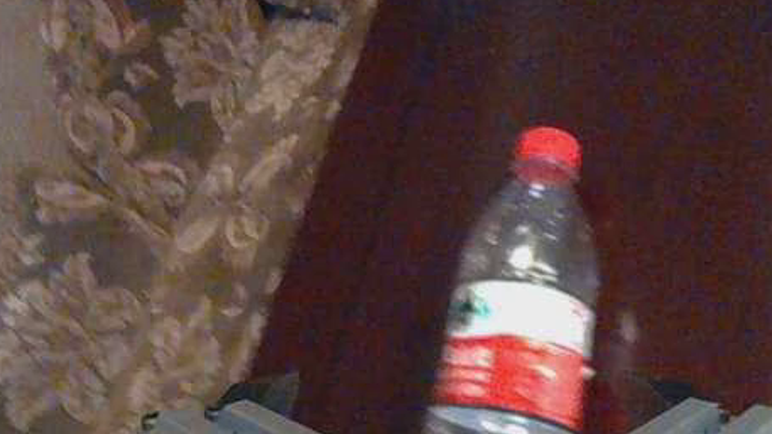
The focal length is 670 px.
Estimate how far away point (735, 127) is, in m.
0.338
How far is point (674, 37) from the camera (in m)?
0.384
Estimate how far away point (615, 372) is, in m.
0.318
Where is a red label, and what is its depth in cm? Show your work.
Position in the image: (519, 374)
Edge pixels: (442, 362), (582, 391)
Size in pixels = sqrt((582 - 442)^2 + (391 - 362)^2) = 143 px
Physical size ≈ 6.2 cm
Distance = focal length * physical size / size in pixels = 670 * 6.2 / 143 = 29.0 cm
